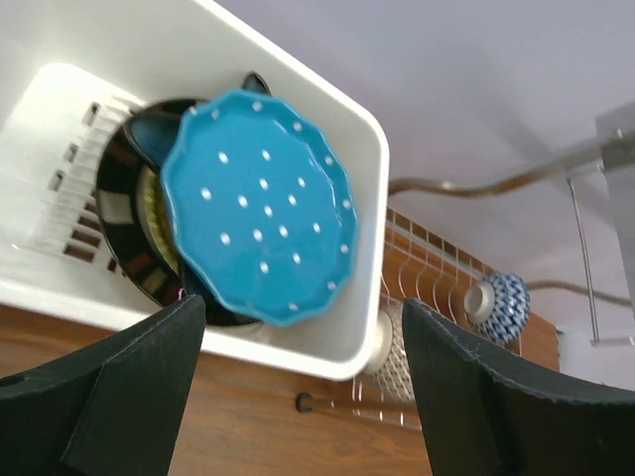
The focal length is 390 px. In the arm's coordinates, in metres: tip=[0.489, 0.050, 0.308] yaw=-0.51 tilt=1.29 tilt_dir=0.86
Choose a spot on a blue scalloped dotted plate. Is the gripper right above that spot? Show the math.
Blue scalloped dotted plate: at (256, 187)
Spot straight below the gripper: (183, 343)
Gap right in the image ≈ 0.043 m
Gap up in the image ≈ 0.132 m
Image right, in the arm's axes = (cos(yaw), sin(yaw)) = (cos(-0.51), sin(-0.51)) = (0.873, -0.488)
Image up, in the arm's axes = (-sin(yaw), cos(yaw)) = (0.488, 0.873)
Move = gap right × image right + gap up × image up = 0.043 × (0.873, -0.488) + 0.132 × (0.488, 0.873) = (0.102, 0.094) m
New position = tip + move = (0.489, 0.050) + (0.102, 0.094) = (0.591, 0.144) m
Length of the move = √(0.102² + 0.094²) = 0.139 m
Lined up (within 0.02 m)? 0.139 ≥ 0.02, so no
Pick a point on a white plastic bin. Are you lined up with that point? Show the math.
White plastic bin: at (80, 61)
Spot straight below the gripper: (183, 343)
Gap right in the image ≈ -0.106 m
Gap up in the image ≈ 0.271 m
Image right, in the arm's axes = (cos(yaw), sin(yaw)) = (cos(-0.51), sin(-0.51)) = (0.873, -0.488)
Image up, in the arm's axes = (-sin(yaw), cos(yaw)) = (0.488, 0.873)
Move = gap right × image right + gap up × image up = -0.106 × (0.873, -0.488) + 0.271 × (0.488, 0.873) = (0.040, 0.288) m
New position = tip + move = (0.489, 0.050) + (0.040, 0.288) = (0.529, 0.338) m
Length of the move = √(0.040² + 0.288²) = 0.291 m
Lined up (within 0.02 m)? 0.291 ≥ 0.02, so no
